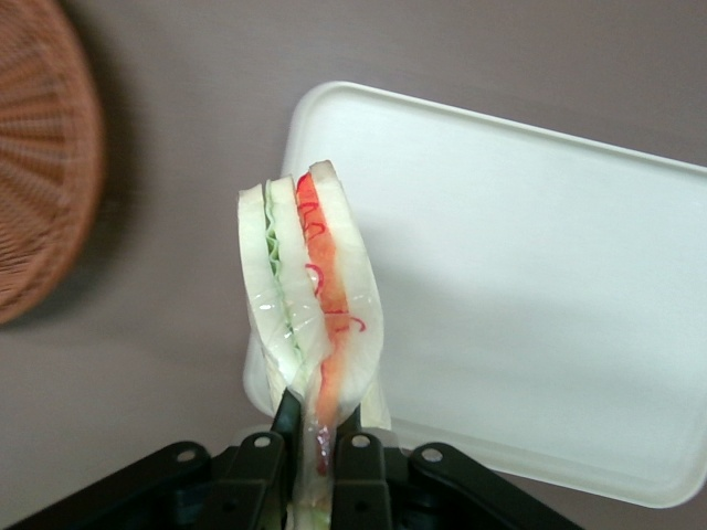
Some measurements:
[INFO] the sandwich at (308, 287) depth: 141 millimeters.
[INFO] true distance the spot at (252, 309) to the basket at (45, 166): 277 millimeters.
[INFO] camera range to the basket at (45, 166): 318 millimeters.
